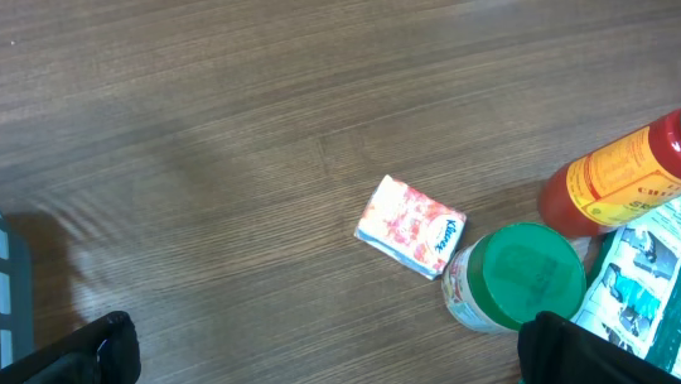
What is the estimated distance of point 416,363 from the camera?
307 mm

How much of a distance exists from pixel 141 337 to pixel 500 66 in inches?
15.77

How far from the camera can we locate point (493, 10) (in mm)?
434

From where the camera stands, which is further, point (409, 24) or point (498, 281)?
point (409, 24)

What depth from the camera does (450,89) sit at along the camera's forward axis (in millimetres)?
395

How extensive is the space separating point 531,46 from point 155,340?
44.0 centimetres

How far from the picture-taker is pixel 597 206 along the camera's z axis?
29.4 centimetres

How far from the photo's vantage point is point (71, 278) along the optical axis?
0.310 m

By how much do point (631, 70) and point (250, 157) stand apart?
395mm

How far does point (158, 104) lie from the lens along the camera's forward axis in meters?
0.367

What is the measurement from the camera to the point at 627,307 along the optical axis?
1.040ft

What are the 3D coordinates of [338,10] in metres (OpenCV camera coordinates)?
(-0.002, -0.187, 0.419)

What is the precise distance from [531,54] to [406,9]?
0.136m

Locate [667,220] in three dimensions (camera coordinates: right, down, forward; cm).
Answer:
(27.8, 2.4, 34.8)

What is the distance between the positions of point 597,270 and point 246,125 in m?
0.316

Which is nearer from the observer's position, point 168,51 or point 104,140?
point 104,140

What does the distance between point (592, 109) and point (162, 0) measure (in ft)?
1.451

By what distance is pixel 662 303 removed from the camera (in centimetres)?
32.2

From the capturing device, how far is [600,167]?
11.12 inches

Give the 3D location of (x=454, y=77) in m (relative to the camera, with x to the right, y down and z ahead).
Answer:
(0.111, -0.112, 0.400)

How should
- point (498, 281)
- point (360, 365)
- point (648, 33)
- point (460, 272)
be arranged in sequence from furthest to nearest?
1. point (648, 33)
2. point (360, 365)
3. point (460, 272)
4. point (498, 281)

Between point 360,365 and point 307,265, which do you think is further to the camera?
point 307,265

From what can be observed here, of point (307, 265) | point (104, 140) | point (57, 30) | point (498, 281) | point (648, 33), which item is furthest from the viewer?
point (648, 33)
